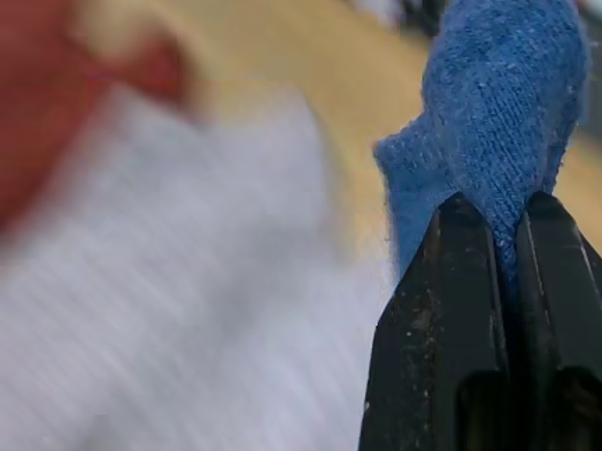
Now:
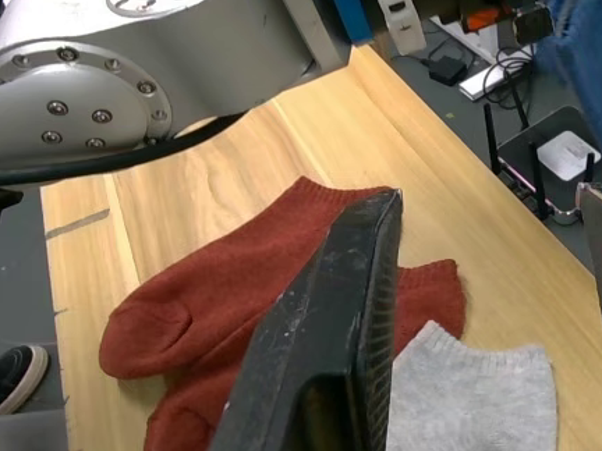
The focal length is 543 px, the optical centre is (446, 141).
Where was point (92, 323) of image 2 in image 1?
out of view
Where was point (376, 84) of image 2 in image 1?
out of view
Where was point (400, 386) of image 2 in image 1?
[127, 212]
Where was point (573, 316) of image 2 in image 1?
[359, 75]
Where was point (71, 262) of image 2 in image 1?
out of view
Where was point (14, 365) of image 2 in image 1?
out of view
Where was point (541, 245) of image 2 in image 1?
[308, 4]
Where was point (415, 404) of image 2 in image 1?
[152, 228]
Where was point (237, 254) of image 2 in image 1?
out of view
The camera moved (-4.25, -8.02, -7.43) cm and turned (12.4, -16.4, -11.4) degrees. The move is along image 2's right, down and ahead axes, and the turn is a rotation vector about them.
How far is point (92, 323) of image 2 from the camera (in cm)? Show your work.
Match in image 1: out of view, so can't triangulate
Estimated depth ≈ 34.0 cm
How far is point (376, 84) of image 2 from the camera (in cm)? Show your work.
Match in image 1: out of view, so can't triangulate
Estimated depth ≈ 48.3 cm
